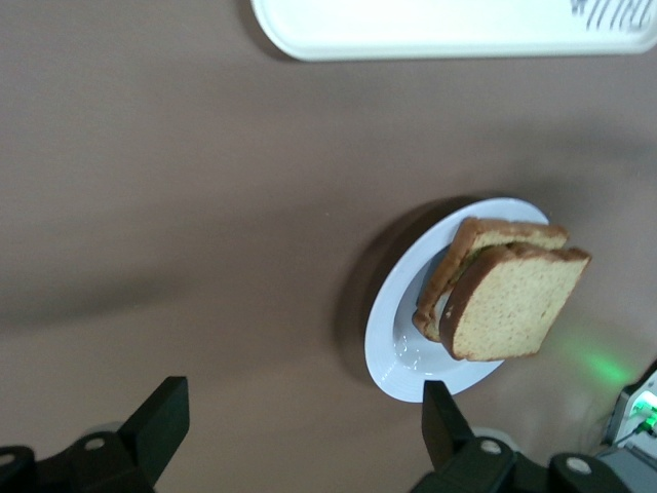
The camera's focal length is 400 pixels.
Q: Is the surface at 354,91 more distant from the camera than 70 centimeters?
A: no
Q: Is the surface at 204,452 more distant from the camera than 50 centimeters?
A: no
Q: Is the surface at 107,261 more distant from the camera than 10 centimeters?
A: yes
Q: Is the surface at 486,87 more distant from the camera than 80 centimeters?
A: no
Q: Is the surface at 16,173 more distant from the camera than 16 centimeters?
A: yes
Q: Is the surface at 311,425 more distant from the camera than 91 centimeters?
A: no
